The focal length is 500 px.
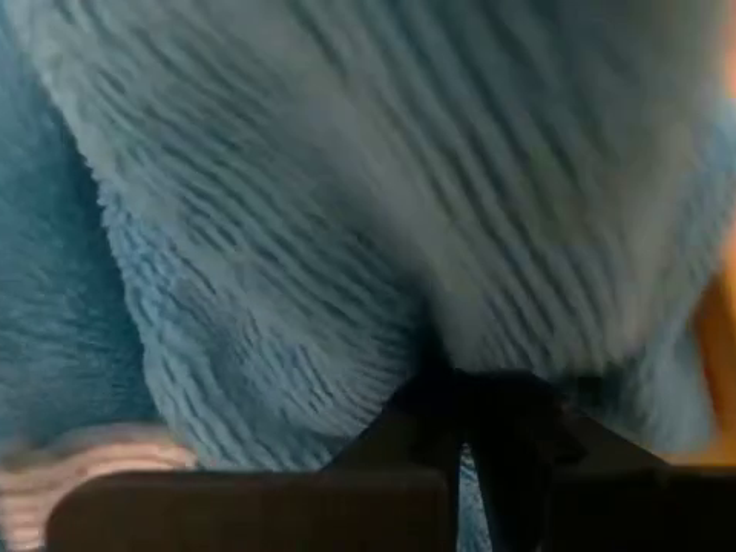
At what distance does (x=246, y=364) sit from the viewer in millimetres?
100

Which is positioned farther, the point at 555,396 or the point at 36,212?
the point at 36,212

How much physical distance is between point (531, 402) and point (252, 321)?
2.07 inches

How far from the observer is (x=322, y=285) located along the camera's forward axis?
0.294 feet

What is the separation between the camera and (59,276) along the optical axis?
0.111 metres

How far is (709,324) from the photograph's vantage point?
10.0 centimetres

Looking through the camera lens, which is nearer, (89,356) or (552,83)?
(552,83)

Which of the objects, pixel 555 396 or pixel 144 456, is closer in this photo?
pixel 555 396

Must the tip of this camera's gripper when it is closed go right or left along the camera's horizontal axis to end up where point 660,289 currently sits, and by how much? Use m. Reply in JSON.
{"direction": "right", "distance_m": 0.034}

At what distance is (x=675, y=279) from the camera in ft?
0.288

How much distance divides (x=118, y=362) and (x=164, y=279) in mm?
31

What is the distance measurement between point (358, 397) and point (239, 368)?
2.5 centimetres

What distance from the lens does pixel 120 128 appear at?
0.288 feet

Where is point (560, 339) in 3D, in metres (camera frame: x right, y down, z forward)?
(0.035, 0.012, 0.087)

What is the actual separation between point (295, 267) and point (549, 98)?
5.0 centimetres

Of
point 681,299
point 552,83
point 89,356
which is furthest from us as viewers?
point 89,356

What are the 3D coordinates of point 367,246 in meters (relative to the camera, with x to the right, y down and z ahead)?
(0.000, -0.005, 0.087)

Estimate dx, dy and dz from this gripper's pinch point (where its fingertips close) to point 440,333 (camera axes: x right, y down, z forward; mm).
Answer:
(-6, -10, -18)

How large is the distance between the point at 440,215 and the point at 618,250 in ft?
0.103

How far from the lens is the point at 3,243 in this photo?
0.109 m

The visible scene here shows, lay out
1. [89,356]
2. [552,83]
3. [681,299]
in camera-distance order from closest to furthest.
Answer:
1. [552,83]
2. [681,299]
3. [89,356]

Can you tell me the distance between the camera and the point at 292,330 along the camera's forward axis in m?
0.094

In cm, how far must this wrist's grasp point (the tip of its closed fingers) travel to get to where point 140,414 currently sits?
7.3

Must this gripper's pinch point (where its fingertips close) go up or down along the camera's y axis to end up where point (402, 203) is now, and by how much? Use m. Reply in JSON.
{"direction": "up", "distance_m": 0.032}

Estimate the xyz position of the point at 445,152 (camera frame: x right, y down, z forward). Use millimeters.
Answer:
(12, -19, 75)

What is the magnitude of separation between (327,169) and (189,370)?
5.1 cm

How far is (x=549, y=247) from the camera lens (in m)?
0.080
